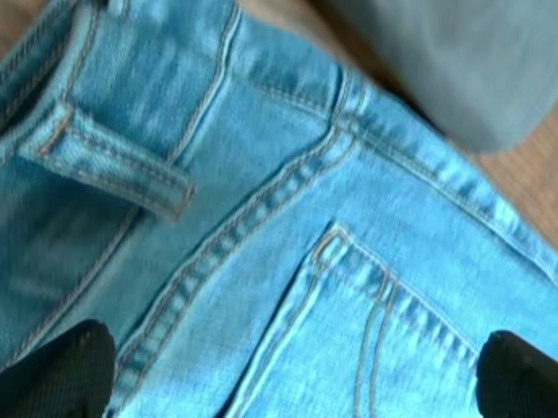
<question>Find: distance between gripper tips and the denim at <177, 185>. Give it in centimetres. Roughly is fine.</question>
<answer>7 centimetres</answer>
